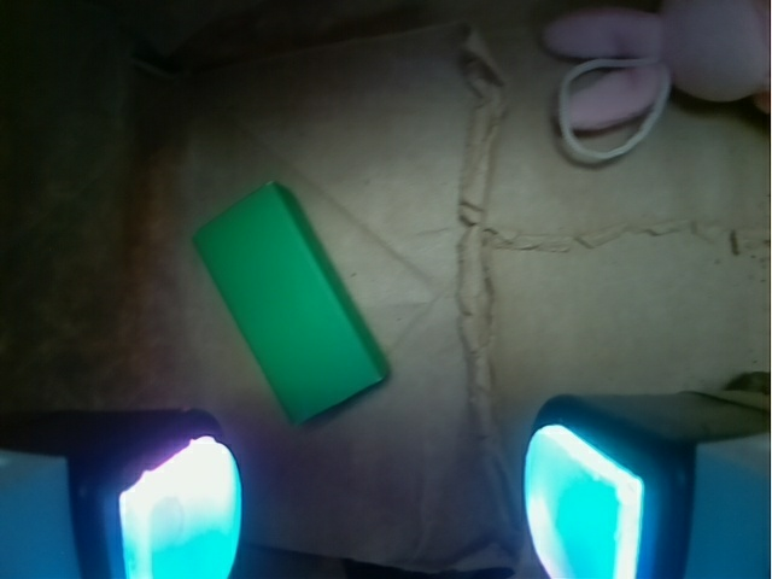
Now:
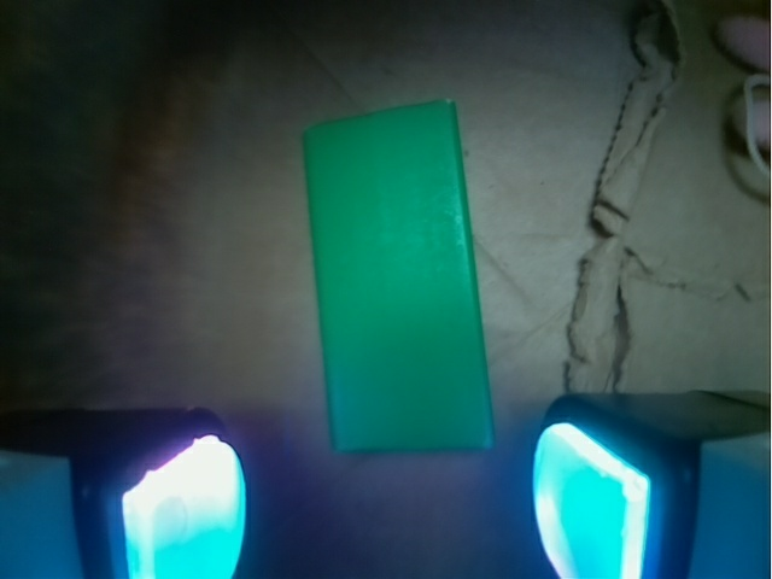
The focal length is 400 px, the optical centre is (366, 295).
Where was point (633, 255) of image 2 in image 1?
[495, 233]
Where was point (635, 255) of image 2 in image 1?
[496, 233]
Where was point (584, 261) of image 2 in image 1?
[459, 245]
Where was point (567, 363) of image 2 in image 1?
[459, 318]
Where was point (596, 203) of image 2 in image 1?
[460, 203]
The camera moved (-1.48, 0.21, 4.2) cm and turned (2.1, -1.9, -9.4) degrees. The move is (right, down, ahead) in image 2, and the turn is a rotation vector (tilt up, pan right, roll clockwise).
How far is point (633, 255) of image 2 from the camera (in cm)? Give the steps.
Match in image 1: (495, 233)
Lens distortion: too large to triangulate
Depth by eye: about 9.6 cm
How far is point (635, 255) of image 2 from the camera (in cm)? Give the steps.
Match in image 1: (496, 233)
Lens distortion: too large to triangulate
Depth by eye: about 9.6 cm
